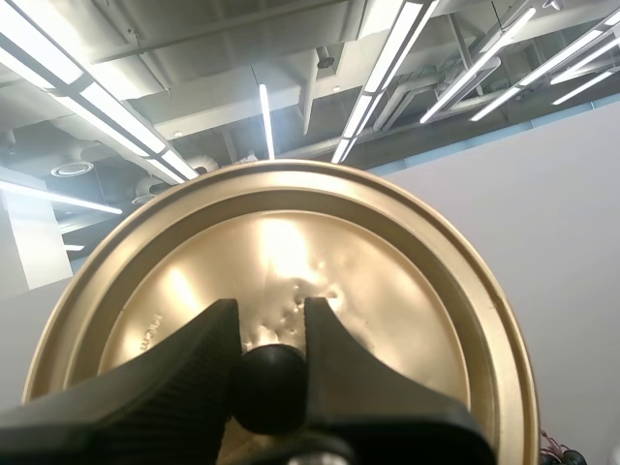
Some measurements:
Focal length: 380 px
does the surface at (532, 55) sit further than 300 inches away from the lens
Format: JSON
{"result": false}
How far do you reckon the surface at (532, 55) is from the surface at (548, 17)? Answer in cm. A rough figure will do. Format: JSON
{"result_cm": 116}
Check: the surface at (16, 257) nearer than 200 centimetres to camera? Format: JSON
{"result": false}
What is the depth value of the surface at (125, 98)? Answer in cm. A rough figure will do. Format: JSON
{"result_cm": 255}
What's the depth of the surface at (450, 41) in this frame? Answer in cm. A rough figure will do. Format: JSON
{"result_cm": 421}
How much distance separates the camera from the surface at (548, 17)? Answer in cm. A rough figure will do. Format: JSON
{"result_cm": 364}
